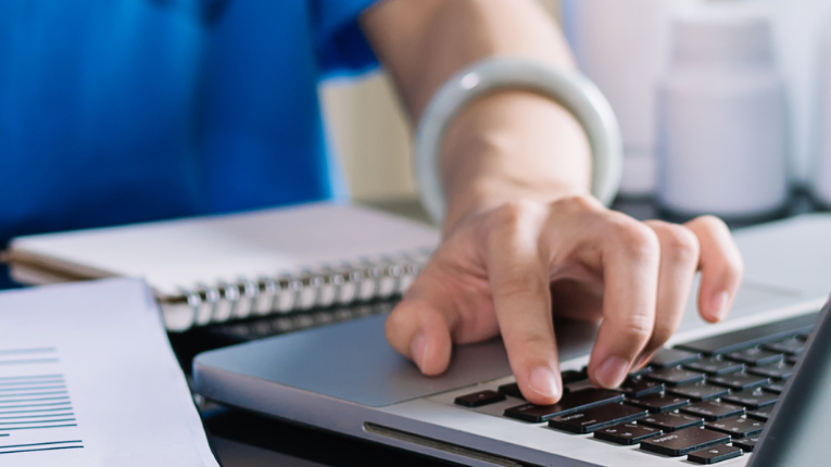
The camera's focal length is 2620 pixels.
1. Taking depth into account, what's the distance between the spot at pixel <99, 74> and the laptop keyboard near <671, 400>, in centimeters?
44.5
2. How much distance lies between the spiral notebook near <241, 260> and the spot at pixel <622, 377>, point to point, in centimeters?
23.7
3. Please report the distance between the lens and the spiral notebook. Answer in centimeters.
101.7
4. closest to cam between the spot at pixel <765, 111> and the laptop keyboard?
laptop keyboard
5. From this vantage point, how far off is the spot at pixel <821, 438>, in centimeters?
70.5
